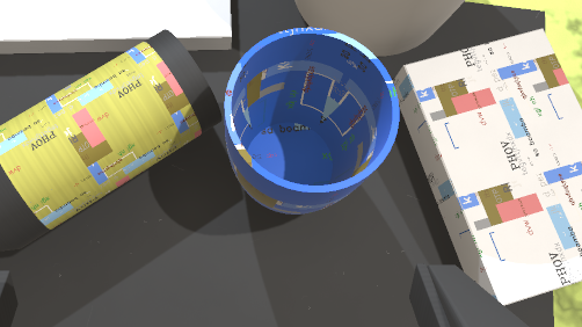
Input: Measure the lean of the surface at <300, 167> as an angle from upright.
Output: 90°
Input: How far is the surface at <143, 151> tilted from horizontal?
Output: 62°
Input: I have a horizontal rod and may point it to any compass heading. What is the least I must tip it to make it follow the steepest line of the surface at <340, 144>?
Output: 78°
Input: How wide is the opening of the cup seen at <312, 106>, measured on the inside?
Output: 7.8 cm
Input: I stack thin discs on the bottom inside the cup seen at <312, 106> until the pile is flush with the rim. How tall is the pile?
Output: 10.9 cm
